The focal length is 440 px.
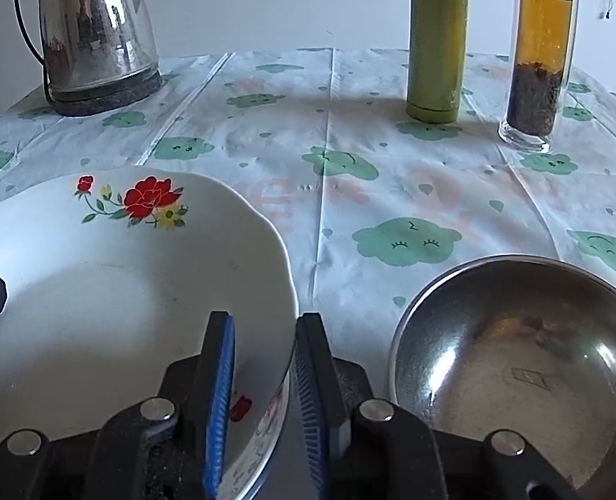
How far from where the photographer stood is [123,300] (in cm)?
16.7

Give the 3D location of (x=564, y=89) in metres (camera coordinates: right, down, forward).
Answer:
(0.257, -0.148, 0.355)

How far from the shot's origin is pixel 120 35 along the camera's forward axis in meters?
0.465

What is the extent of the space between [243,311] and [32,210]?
0.117 meters

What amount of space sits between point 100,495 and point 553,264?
0.192 metres

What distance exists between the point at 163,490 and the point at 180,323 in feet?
0.328

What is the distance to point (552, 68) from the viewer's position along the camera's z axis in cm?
33.7

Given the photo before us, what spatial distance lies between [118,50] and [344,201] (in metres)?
0.372

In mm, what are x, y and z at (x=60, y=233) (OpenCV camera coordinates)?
(-115, -6, 180)

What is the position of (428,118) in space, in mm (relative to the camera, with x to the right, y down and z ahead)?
(127, -134, 428)

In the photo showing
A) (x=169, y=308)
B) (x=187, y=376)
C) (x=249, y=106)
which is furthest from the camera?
(x=249, y=106)

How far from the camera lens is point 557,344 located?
0.564 feet

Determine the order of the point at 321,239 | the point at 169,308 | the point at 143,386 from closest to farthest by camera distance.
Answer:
the point at 143,386, the point at 169,308, the point at 321,239

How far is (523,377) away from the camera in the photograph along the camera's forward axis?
172mm

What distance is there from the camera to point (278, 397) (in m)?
0.116

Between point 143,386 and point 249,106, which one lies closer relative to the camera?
point 143,386

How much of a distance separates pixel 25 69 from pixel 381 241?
224.4 cm

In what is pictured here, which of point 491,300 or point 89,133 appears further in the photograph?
point 89,133

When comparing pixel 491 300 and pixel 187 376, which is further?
pixel 491 300

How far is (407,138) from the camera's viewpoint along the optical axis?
0.402 meters

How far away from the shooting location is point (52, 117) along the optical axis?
49.6 centimetres

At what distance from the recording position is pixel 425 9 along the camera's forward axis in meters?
0.366

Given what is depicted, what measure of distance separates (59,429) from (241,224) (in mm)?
107
